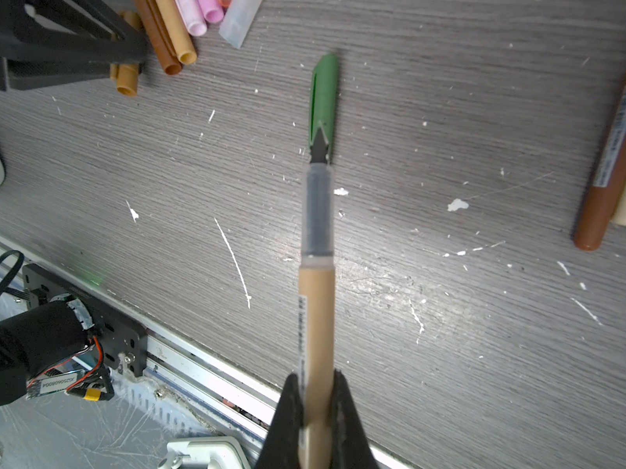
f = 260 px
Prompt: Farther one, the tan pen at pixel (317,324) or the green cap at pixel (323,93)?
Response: green cap

